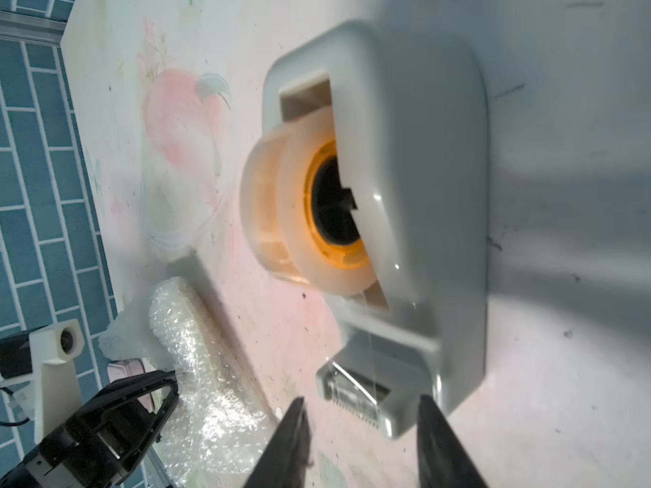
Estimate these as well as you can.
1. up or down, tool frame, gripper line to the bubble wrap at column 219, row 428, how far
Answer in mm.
Down 173 millimeters
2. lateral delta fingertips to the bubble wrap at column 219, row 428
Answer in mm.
Left 111 millimeters
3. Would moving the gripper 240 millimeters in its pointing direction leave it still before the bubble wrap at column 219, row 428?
No
